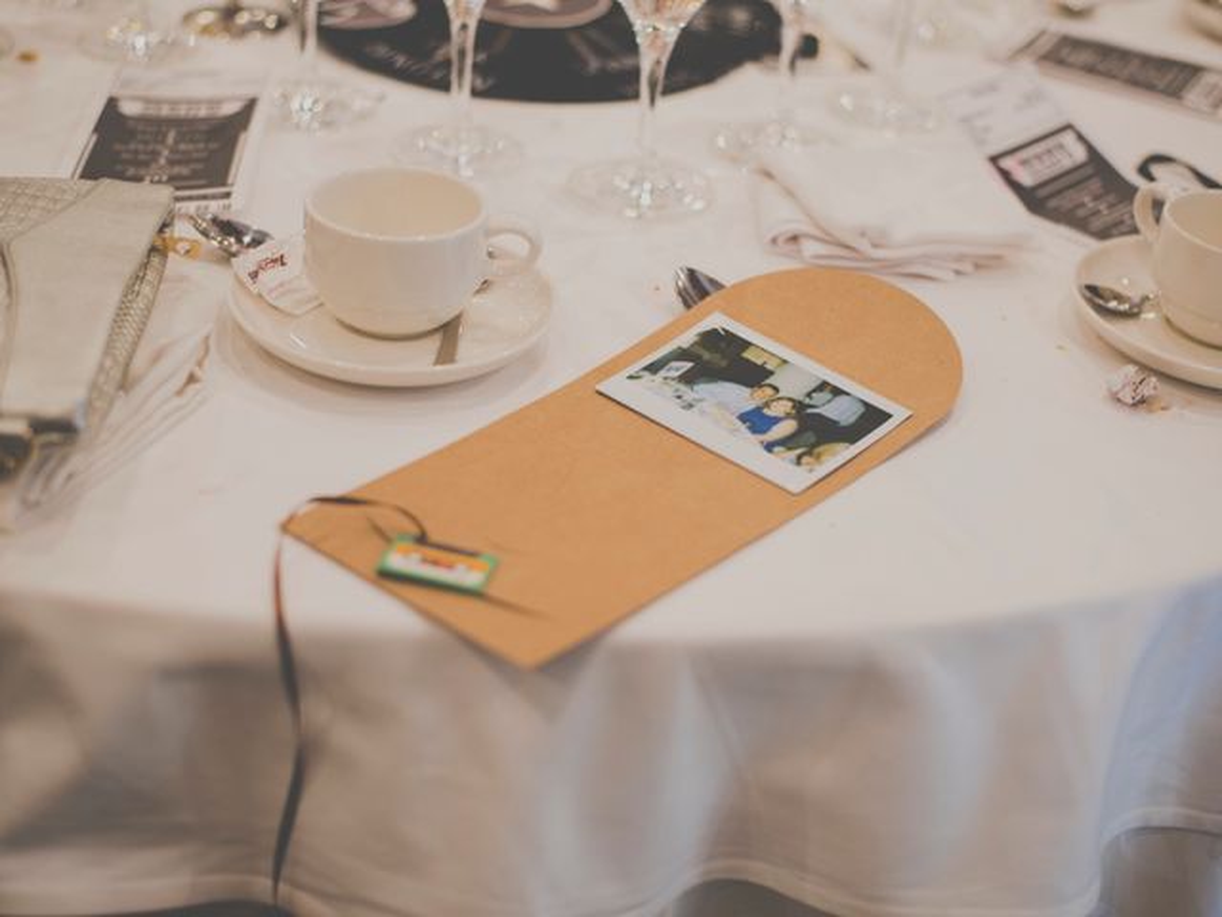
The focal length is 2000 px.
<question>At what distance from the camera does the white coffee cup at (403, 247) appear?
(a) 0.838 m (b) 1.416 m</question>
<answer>a</answer>
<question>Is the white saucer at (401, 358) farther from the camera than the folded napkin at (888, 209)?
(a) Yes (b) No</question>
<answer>b</answer>
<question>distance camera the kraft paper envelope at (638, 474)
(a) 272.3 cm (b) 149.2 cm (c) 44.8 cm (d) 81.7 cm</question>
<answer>d</answer>
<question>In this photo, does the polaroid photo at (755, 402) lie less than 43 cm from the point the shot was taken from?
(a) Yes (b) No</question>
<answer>b</answer>
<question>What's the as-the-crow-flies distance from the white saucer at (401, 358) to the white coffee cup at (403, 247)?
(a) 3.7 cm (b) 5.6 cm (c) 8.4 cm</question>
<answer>b</answer>
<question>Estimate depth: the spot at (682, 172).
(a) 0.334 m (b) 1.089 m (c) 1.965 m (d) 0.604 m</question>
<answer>b</answer>
